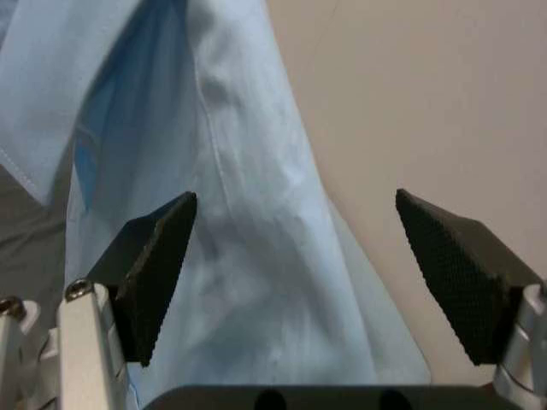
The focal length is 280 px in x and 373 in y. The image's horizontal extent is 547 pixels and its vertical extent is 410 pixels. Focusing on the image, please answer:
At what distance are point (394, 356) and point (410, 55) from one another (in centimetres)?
48.6

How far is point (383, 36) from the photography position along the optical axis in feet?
1.938

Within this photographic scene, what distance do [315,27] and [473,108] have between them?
378 mm

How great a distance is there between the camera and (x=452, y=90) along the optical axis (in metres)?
0.536

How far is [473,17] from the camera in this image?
0.492 meters

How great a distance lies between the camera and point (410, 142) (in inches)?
23.74

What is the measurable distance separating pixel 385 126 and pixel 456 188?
0.176m

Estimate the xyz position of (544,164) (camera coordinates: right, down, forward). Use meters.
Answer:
(0.474, -0.055, 0.475)

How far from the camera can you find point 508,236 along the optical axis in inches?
20.61

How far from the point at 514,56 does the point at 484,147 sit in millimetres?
121

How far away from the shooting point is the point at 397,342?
61.9cm

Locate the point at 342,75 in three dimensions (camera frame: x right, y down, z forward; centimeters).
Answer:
(17.4, -24.0, 67.2)

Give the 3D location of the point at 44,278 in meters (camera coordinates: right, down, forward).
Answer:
(-0.469, 0.110, 0.569)

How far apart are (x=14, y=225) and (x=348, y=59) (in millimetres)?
788

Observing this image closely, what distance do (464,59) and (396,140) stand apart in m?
0.165

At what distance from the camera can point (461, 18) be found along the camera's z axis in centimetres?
50.3

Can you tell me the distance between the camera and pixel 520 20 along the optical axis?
458mm

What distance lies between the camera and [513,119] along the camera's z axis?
0.489m
